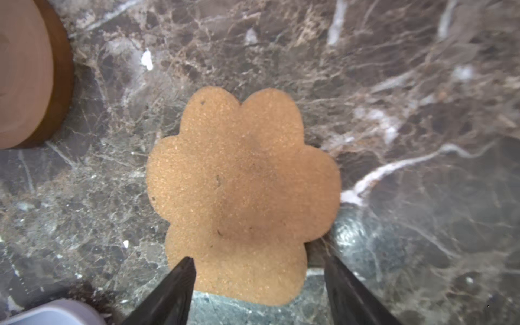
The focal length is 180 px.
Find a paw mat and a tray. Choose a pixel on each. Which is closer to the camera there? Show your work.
Paw mat: at (241, 183), depth ≈ 10.9 cm
Tray: at (53, 315), depth ≈ 14.1 cm
Compare the depths: 10.9 < 14.1
Closer: paw mat
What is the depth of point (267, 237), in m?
0.110
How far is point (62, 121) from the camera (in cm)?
13.0
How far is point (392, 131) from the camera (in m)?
0.099
